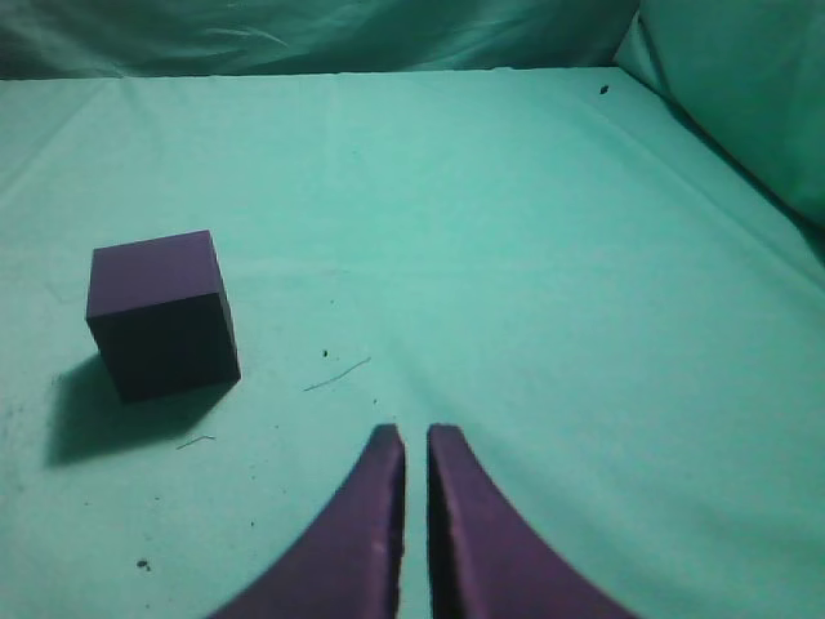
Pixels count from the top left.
the cube block seen at [161, 314] left/right from fingers: left 10.6 cm
the cube block seen at [161, 314] z distance from camera: 27.9 cm
